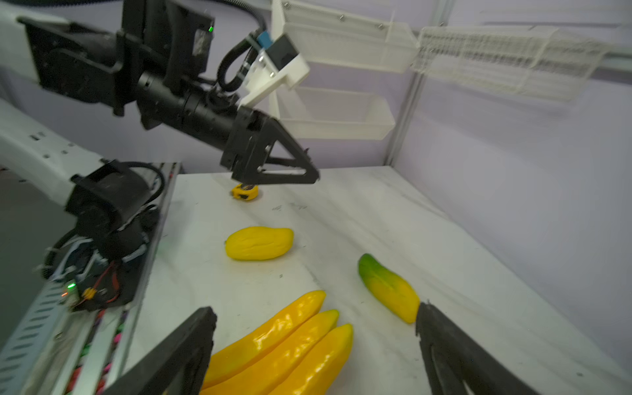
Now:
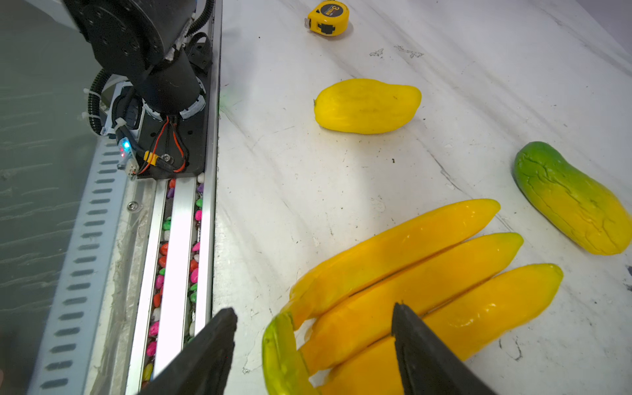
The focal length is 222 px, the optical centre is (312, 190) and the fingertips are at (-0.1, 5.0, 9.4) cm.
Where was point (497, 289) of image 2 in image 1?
[321, 347]
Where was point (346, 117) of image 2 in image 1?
[245, 250]
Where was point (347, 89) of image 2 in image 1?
[244, 233]
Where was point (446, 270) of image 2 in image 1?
[294, 342]
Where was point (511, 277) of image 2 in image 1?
[328, 336]
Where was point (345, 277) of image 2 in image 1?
[226, 364]
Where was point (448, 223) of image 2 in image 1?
[296, 309]
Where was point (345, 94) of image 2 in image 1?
[243, 236]
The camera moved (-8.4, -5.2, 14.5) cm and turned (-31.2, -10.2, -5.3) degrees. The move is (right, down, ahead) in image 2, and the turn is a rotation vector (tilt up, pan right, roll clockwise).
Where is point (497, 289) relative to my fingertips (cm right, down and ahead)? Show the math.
Match in image 1: (321, 347)
Lens distortion: small
Corrected for the turn = (321, 347) rotated by (31.2, 10.2, 5.3) degrees = (350, 209)
Parallax in x = 350 - 497 = -147 px
Pixels from centre = 350 - 312 = 38 px
Depth = (focal length × move right - pixels from centre × move ahead) / parallax = (222 × (-8.4) - 38 × 14.5) / (-147) = (-1864.8 - 551) / (-147) = -2415.8 / (-147) = 16.4 cm
Right of the camera ≈ 13.7 cm
Down from the camera ≈ 6.9 cm
From the fingertips = (right, down, depth) - fingertips = (13.7, 6.9, 16.4) - (-0.1, 5.0, 9.4) = (13.8, 1.9, 7.0) cm
Between the fingers? no
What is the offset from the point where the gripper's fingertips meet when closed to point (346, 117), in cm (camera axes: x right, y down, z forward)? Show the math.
Match in image 1: (245, 250)
Lens distortion: small
Corrected for the turn = (245, 250) rotated by (31.2, 10.2, 5.3) degrees = (287, 121)
Parallax in x = 287 - 346 = -59 px
Pixels from centre = 287 - 312 = -25 px
Depth = (focal length × move right - pixels from centre × move ahead) / parallax = (222 × (-8.4) - (-25) × 14.5) / (-59) = (-1864.8 - (-362.5)) / (-59) = -1502.3 / (-59) = 25.5 cm
Right of the camera ≈ 3.9 cm
Down from the camera ≈ -7.8 cm
From the fingertips = (right, down, depth) - fingertips = (3.9, -7.8, 25.5) - (-0.1, 5.0, 9.4) = (4.0, -12.8, 16.1) cm
Between the fingers? no
